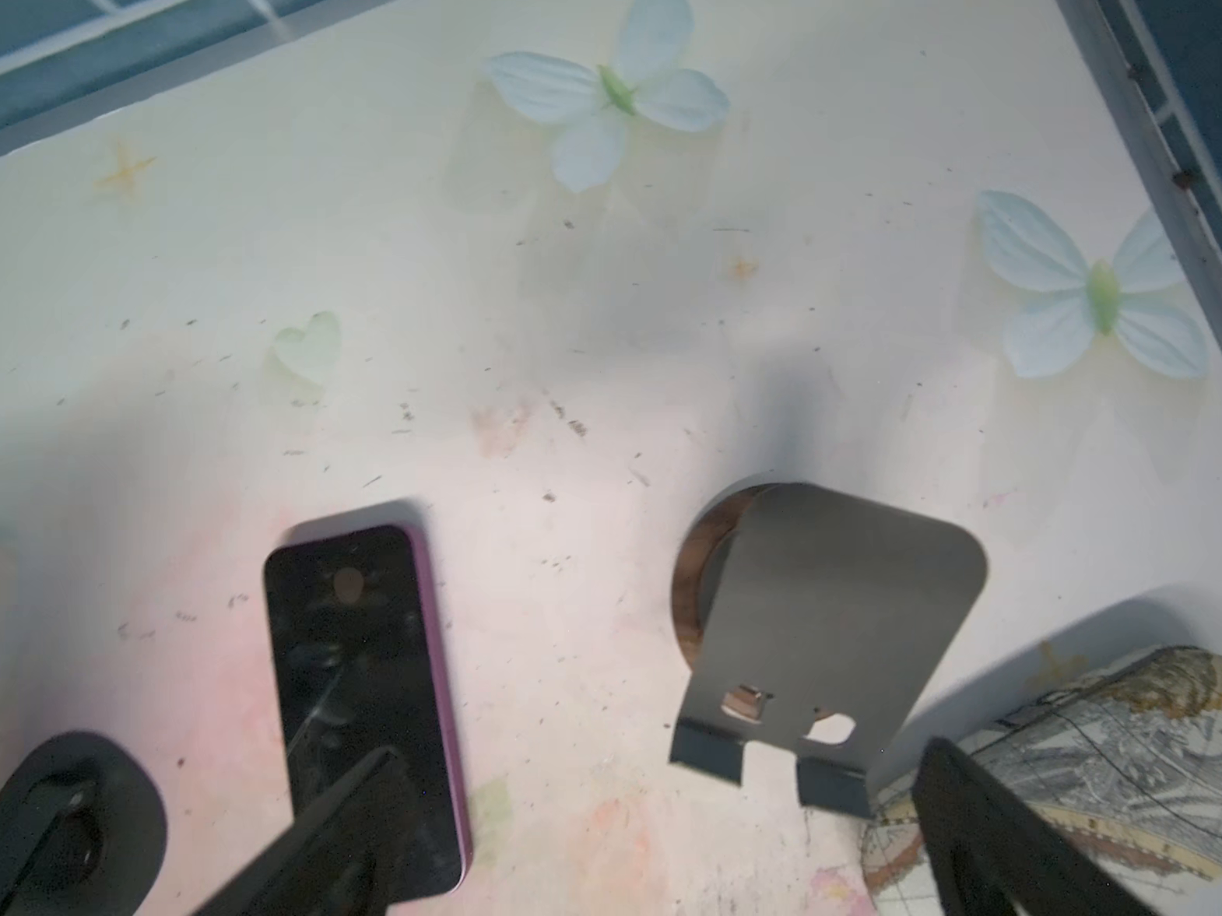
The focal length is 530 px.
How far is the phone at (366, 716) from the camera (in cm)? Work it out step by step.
True size ~ 7.4 cm
Edges: (282, 729), (451, 705)
Size in pixels = sqrt((451 - 282)**2 + (729 - 705)**2) = 171 px
Distance from the camera = focal length * true size / size in pixels = 530 * 7.4 / 171 = 22.9 cm
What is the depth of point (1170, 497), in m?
0.23
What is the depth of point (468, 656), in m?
0.23
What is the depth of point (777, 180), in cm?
24.9
